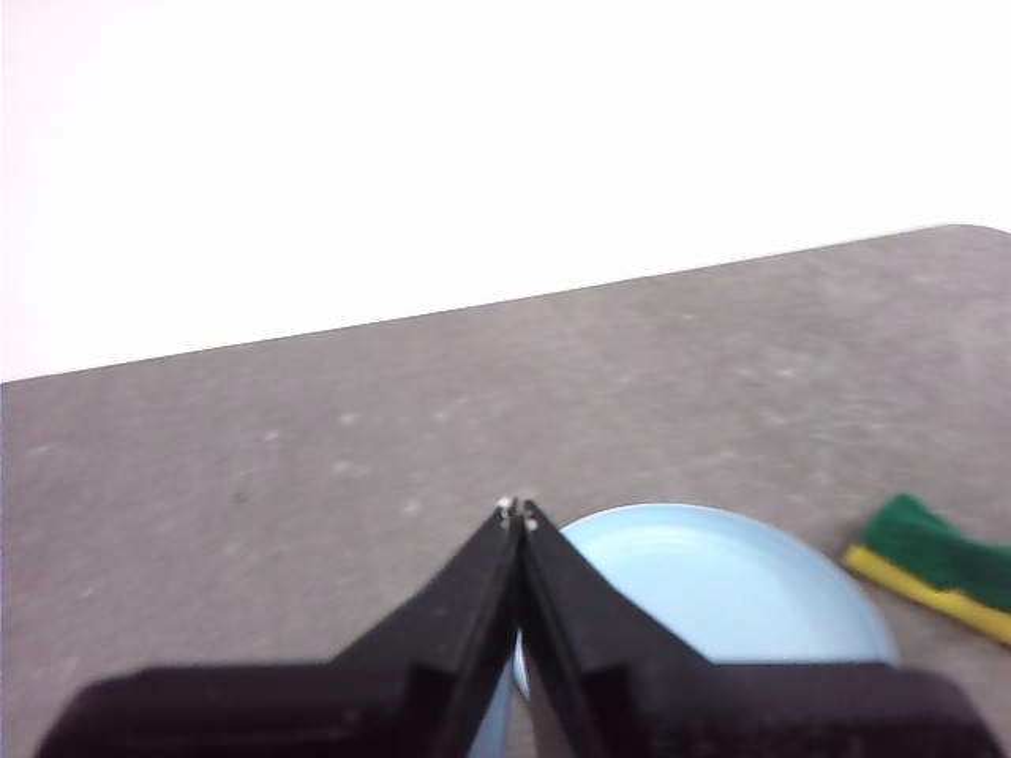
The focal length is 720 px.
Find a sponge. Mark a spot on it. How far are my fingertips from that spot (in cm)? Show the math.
Where the fingertips would meet: pixel (517, 525), depth ≈ 13.3 cm
Sponge: pixel (934, 564), depth ≈ 42.2 cm
Forward = object depth - fingertip depth = 42.2 - 13.3 = 28.9 cm
Right of the fingertips ≈ 24.4 cm
Down from the fingertips ≈ 8.1 cm
Distance = sqrt(forward^2 + right^2 + down^2) = sqrt(28.9^2 + 24.4^2 + 8.1^2) = 38.7 cm
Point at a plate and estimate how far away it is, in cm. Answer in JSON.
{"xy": [719, 581], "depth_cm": 44.3}
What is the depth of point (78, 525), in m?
0.505
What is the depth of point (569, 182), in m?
0.800
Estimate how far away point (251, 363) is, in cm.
71.2
